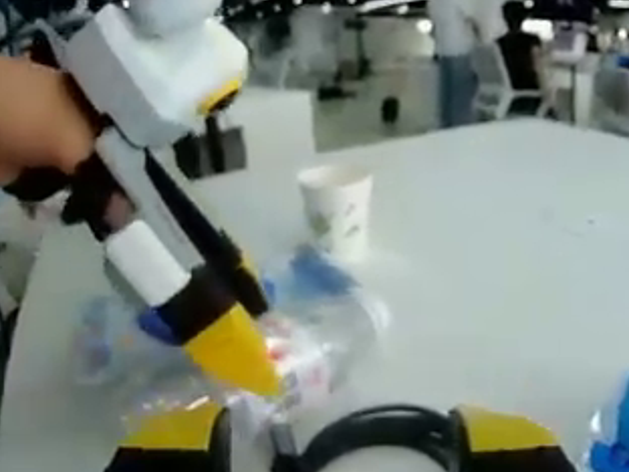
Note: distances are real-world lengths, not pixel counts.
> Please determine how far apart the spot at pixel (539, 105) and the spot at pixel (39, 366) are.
That's roughly 301.6 centimeters.
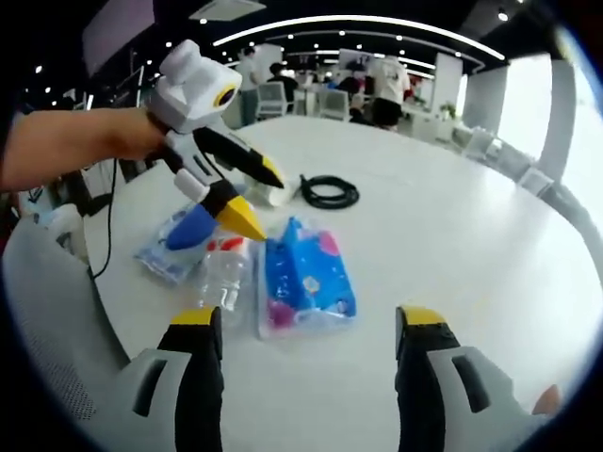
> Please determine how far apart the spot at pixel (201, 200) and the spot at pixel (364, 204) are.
That's roughly 29.1 centimeters.
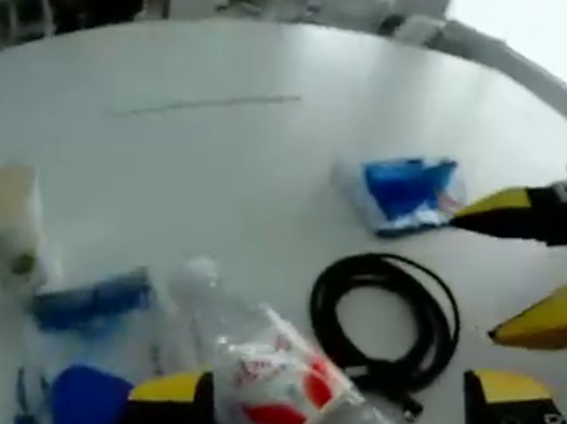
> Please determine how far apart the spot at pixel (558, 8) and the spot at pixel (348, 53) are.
That's roughly 198.0 centimeters.
